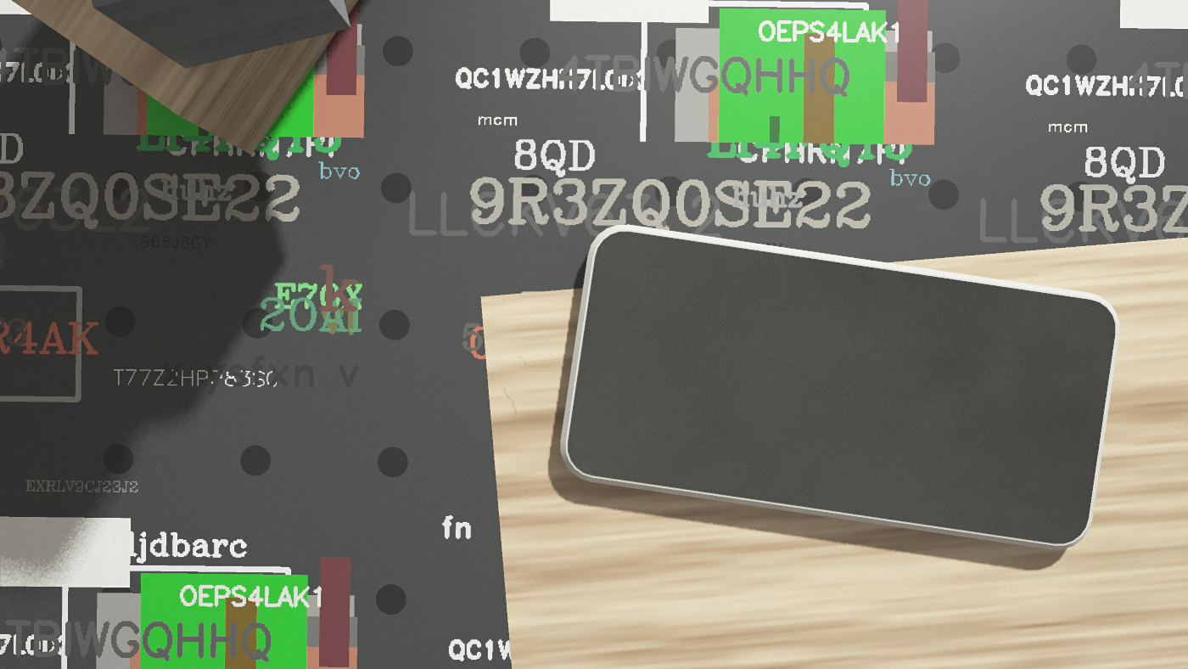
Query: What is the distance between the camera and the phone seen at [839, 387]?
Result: 0.257 m
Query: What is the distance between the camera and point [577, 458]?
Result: 0.257 m
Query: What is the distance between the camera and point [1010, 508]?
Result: 0.257 m
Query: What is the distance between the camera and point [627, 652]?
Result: 0.265 m
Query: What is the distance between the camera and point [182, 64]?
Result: 0.214 m
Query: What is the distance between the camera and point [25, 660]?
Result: 0.265 m
